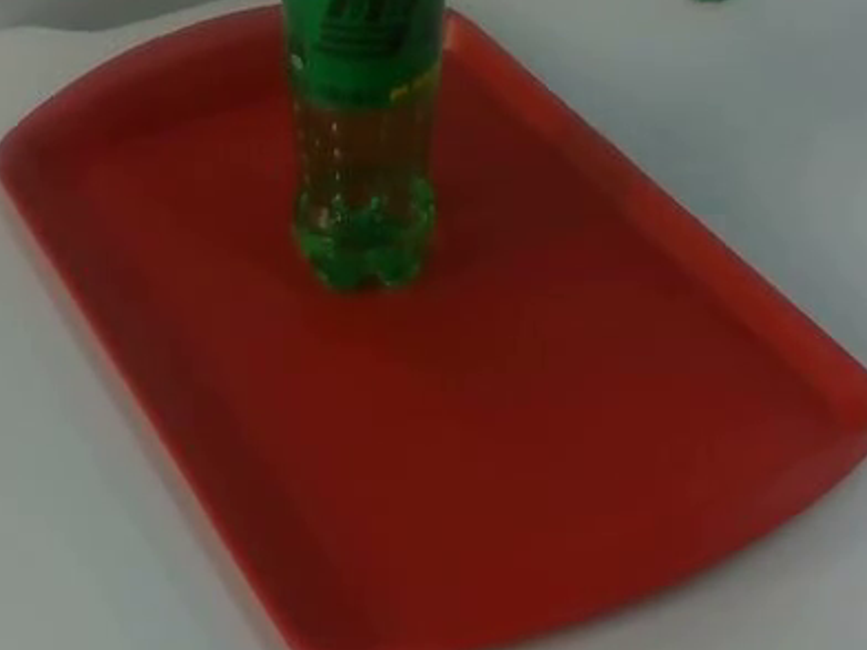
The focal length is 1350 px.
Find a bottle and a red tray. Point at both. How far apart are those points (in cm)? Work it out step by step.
Bottle: at (361, 9), depth ≈ 47.6 cm
Red tray: at (465, 463), depth ≈ 51.9 cm
Gap in the image plane ≈ 16.2 cm
Depth gap = 51.9 − 47.6 = 4.3 cm
Distance = √(gap in the image plane² + depth gap²) = √(16.2² + 4.3²) = 16.8 cm
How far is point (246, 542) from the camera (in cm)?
48.8
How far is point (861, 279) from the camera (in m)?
0.586
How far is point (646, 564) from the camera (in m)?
0.476
